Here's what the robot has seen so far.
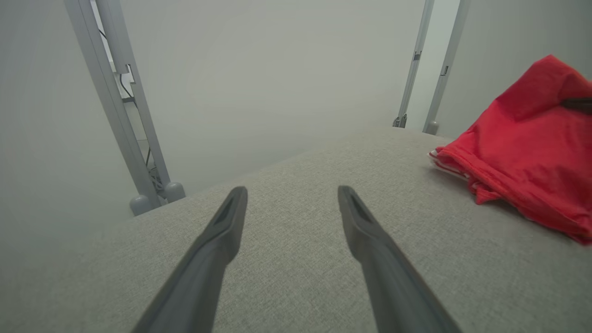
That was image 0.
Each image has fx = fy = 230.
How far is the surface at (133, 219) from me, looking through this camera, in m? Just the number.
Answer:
0.272
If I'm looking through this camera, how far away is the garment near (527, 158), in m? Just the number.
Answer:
0.263
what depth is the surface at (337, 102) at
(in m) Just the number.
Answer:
0.779
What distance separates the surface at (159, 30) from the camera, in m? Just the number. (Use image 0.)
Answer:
0.412
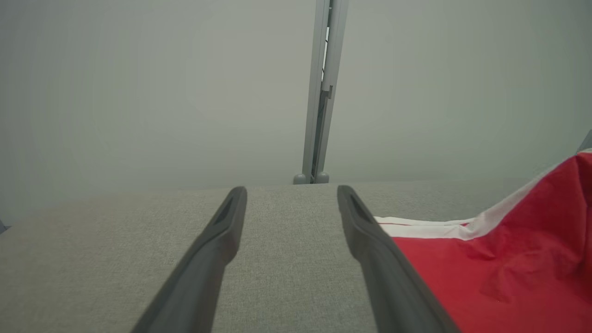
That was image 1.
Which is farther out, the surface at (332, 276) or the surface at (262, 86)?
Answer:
surface at (262, 86)
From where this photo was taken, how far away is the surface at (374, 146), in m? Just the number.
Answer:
0.710
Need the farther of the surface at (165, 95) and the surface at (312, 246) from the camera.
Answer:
surface at (165, 95)
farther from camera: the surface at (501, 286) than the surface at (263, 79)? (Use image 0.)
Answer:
No
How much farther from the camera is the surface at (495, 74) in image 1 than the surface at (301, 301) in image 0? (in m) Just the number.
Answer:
0.468
